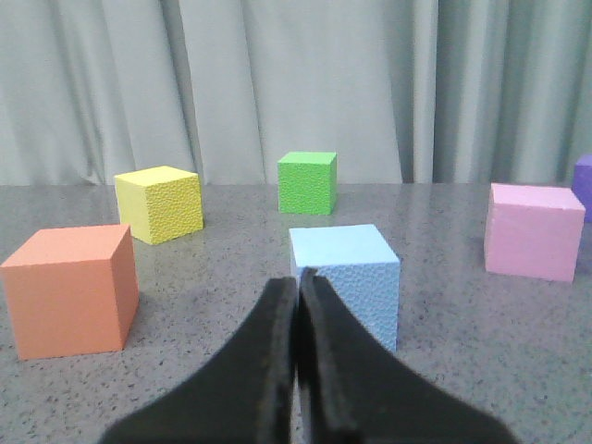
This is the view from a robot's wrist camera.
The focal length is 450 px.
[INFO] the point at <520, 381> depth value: 25 centimeters
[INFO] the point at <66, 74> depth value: 64 centimeters
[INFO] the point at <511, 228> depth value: 36 centimeters
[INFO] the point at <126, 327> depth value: 30 centimeters
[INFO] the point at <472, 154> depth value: 64 centimeters
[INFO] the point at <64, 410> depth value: 24 centimeters
